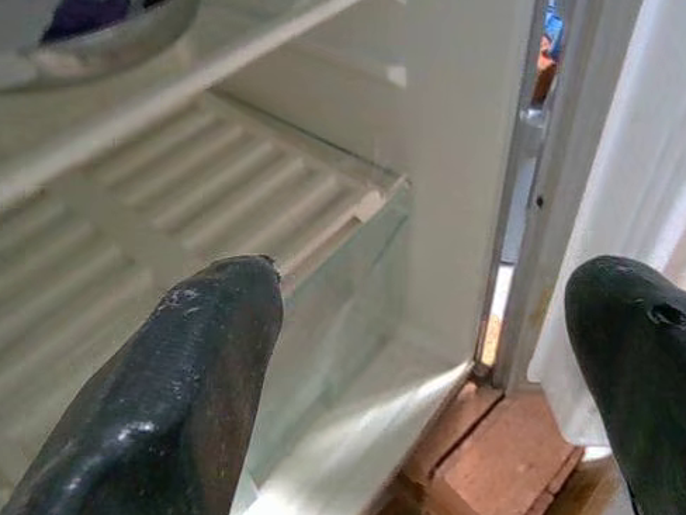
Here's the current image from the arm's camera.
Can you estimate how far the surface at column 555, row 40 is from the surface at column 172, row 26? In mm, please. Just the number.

215

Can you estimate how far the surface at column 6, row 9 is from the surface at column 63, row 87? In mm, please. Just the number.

47

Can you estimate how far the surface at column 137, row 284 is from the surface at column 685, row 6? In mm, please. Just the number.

361

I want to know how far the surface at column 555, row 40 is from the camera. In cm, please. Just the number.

33.0

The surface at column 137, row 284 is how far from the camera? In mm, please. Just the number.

400

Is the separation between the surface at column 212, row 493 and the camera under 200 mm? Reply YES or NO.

YES.

